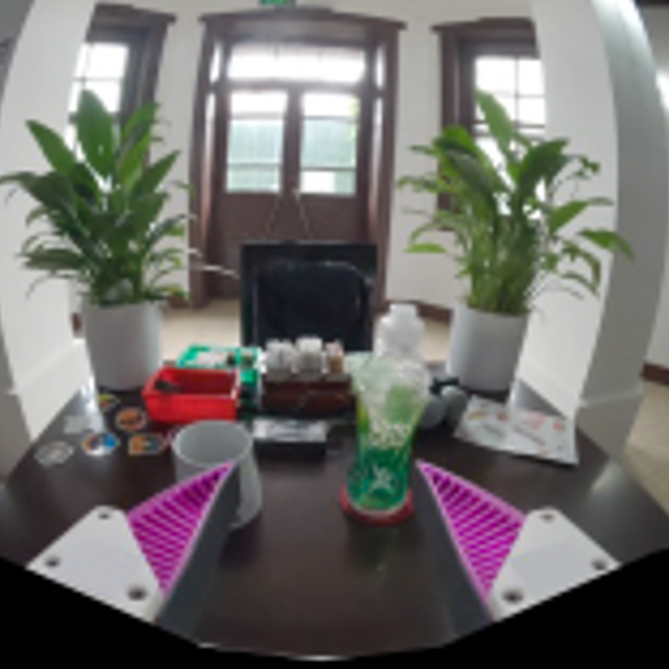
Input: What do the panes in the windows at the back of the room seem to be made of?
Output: Glass
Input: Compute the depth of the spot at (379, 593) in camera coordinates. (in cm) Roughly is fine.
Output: 28 cm
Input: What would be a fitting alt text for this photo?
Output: A gripper with magenta ribbed fingers reaches over a dark table holding a mug, a green-patterned glass and potted plants.
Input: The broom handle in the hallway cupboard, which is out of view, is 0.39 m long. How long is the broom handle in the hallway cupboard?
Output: The broom handle is 0.39 m long.
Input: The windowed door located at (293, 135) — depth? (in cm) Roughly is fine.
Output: 329 cm
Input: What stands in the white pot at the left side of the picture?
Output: A leafy green plant
